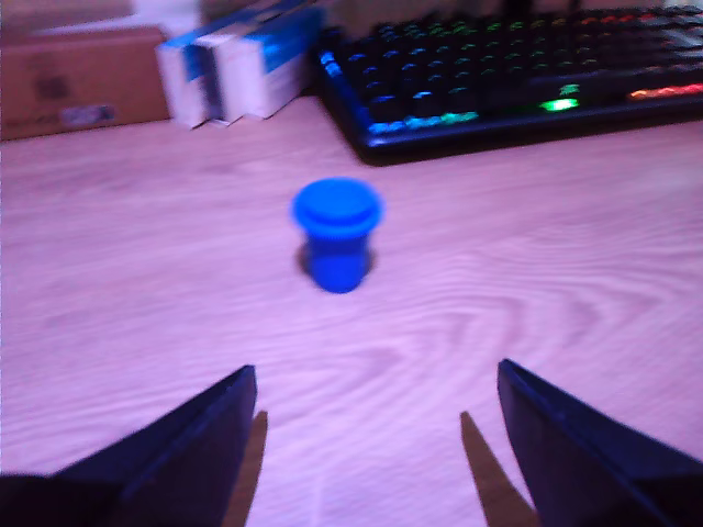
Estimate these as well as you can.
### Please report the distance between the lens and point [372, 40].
0.337m

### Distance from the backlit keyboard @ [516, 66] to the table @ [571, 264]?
0.155m

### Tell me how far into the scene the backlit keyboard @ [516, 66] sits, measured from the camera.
0.320m

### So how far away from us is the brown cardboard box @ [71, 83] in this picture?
0.300m

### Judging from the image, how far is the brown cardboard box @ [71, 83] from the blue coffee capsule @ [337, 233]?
0.223m

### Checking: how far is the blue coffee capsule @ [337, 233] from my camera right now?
0.184m

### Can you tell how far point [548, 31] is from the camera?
0.366m

